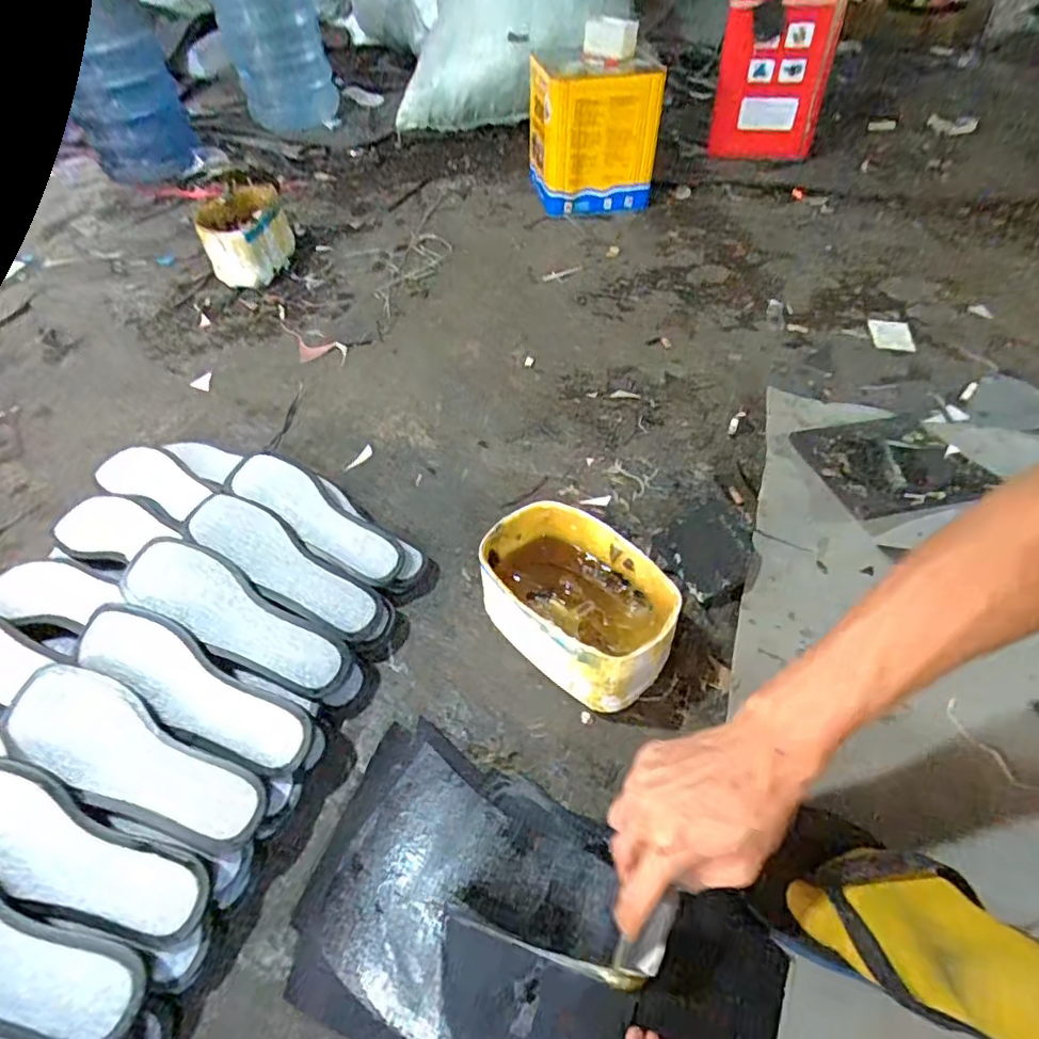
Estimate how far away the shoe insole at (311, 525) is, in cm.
69.0
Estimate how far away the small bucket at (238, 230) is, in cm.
119.5
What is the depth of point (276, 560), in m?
0.631
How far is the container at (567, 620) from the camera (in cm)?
60.8
